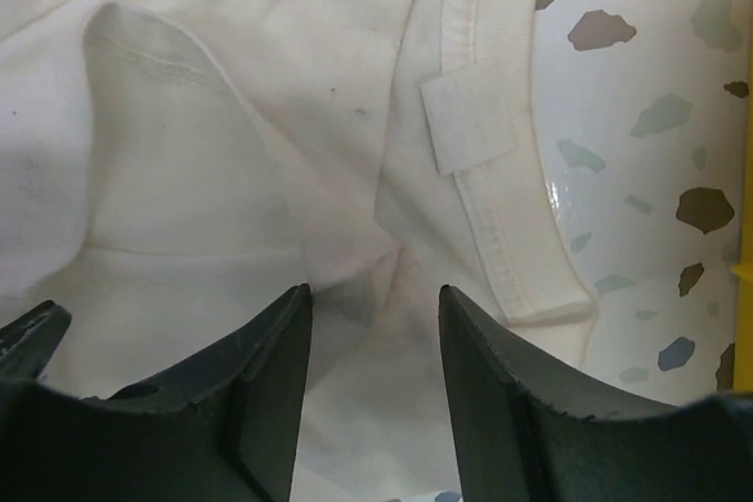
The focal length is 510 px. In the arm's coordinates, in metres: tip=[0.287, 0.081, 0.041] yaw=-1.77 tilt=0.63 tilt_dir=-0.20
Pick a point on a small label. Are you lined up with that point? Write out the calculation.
Small label: at (466, 107)
Spot straight below the gripper: (374, 286)
Gap right in the picture: about 0.029 m
Gap up in the picture: about 0.055 m
Picture right, in the arm's axes = (cos(yaw), sin(yaw)) = (cos(-1.77), sin(-1.77)) = (-0.198, -0.980)
Picture up, in the arm's axes = (-sin(yaw), cos(yaw)) = (0.980, -0.198)
Move = gap right * picture right + gap up * picture up = 0.029 * (-0.198, -0.980) + 0.055 * (0.980, -0.198) = (0.048, -0.039) m
Target = tip + move = (0.287, 0.081) + (0.048, -0.039) = (0.335, 0.042) m
Length of the move = sqrt(0.048^2 + (-0.039)^2) = 0.062 m
Lined up (within 0.02 m)? 0.062 >= 0.02, so no
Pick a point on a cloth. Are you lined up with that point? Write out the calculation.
Cloth: at (195, 137)
Spot straight below the gripper: (374, 286)
Gap right in the picture: about -0.055 m
Gap up in the picture: about 0.046 m
Picture right, in the arm's axes = (cos(yaw), sin(yaw)) = (cos(-1.77), sin(-1.77)) = (-0.198, -0.980)
Picture up, in the arm's axes = (-sin(yaw), cos(yaw)) = (0.980, -0.198)
Move = gap right * picture right + gap up * picture up = -0.055 * (-0.198, -0.980) + 0.046 * (0.980, -0.198) = (0.056, 0.045) m
Target = tip + move = (0.287, 0.081) + (0.056, 0.045) = (0.343, 0.126) m
Length of the move = sqrt(0.056^2 + 0.045^2) = 0.072 m
Lined up (within 0.02 m)? 0.072 >= 0.02, so no
